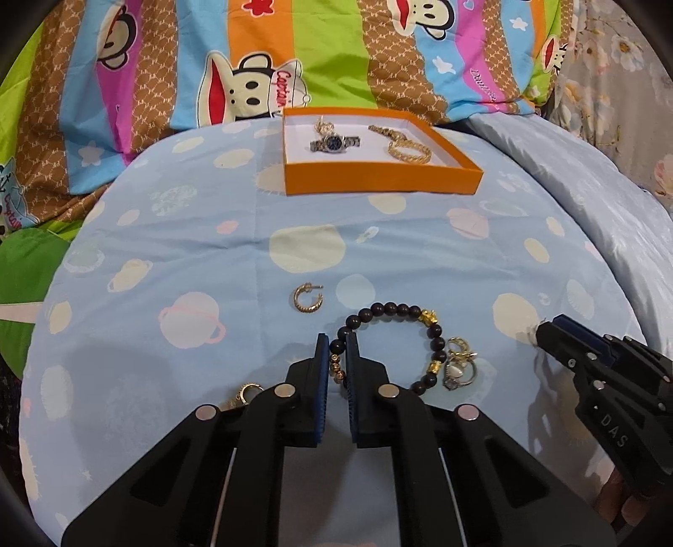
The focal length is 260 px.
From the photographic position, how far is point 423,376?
0.13 meters

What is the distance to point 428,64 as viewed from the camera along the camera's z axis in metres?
0.42

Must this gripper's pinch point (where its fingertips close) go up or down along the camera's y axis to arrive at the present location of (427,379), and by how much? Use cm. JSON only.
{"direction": "down", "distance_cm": 2.1}

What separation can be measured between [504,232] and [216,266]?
0.840 ft

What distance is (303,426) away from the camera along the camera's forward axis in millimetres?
66

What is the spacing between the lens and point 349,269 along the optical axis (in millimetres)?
173

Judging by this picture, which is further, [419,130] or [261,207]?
[419,130]

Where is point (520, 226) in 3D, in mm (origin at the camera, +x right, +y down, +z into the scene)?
(198, -50, 225)

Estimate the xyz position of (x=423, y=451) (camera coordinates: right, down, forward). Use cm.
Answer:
(2.2, 4.5, 5.1)

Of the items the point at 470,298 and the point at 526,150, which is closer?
the point at 470,298

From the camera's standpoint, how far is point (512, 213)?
0.785 ft

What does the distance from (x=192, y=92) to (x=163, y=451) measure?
1.757ft

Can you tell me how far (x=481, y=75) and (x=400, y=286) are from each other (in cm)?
71.5

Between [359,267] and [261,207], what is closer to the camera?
[359,267]

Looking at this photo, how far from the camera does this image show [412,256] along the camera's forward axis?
7.26 inches

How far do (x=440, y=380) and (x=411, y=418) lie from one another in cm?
7.6

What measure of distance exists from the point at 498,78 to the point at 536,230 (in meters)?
0.61

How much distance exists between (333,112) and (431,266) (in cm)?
29.8

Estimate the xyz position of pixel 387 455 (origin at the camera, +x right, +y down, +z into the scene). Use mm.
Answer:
(25, 89, 102)

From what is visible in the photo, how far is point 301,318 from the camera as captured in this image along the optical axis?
0.488ft

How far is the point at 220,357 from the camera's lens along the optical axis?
0.423ft

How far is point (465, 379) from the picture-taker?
127 mm

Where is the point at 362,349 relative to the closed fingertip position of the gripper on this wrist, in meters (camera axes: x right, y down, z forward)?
(0.015, 0.007, 0.008)

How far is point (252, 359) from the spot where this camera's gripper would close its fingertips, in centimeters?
4.7

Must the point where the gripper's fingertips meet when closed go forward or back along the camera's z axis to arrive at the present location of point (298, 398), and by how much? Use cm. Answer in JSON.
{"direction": "back", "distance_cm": 5.5}

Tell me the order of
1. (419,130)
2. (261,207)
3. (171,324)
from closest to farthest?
(171,324) → (261,207) → (419,130)

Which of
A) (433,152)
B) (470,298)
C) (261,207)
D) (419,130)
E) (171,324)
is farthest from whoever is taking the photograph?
(419,130)
